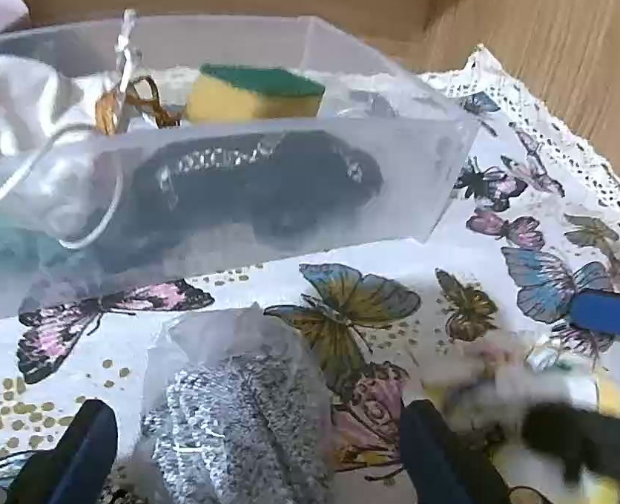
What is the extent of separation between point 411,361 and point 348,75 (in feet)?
0.607

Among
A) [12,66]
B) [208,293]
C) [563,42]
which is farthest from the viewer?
[563,42]

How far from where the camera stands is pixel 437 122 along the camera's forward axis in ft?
0.629

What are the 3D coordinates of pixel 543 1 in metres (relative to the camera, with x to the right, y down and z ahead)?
(0.233, -0.246, 0.354)

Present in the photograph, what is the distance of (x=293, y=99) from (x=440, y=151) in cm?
7.2

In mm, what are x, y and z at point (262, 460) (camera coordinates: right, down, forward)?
(-10, 49, 100)

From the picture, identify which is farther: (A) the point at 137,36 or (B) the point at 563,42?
(B) the point at 563,42

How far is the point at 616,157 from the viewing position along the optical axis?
337mm

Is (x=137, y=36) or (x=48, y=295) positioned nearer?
(x=48, y=295)

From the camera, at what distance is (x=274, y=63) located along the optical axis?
1.030ft

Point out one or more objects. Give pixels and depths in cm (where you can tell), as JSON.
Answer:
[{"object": "bagged steel-wool scourer", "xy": [236, 455], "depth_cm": 10.0}, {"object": "white drawstring pouch", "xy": [6, 113], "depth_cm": 12.7}, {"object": "clear plastic bin", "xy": [80, 195]}]

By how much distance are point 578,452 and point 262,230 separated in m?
0.145

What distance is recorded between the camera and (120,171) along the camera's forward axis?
0.446ft

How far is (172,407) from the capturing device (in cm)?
10.8

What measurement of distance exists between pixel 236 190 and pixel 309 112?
7.3 cm

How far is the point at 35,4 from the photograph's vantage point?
0.940ft

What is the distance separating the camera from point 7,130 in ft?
0.413

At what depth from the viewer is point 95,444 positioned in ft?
0.283
